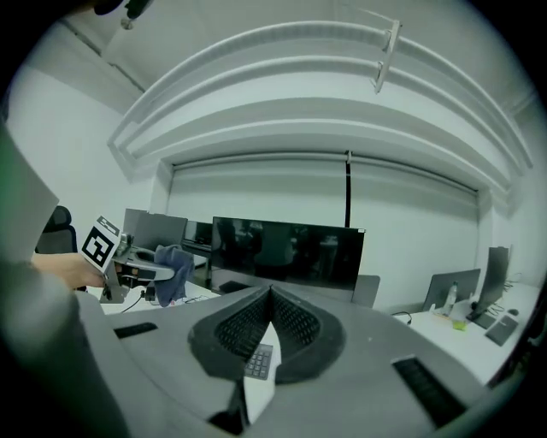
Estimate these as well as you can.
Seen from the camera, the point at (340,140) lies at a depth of 0.692 m.
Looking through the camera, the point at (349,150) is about 0.766 m away.
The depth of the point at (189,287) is 0.696 m.
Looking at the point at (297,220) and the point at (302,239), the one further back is the point at (297,220).
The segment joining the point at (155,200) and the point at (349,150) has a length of 1.782 m.
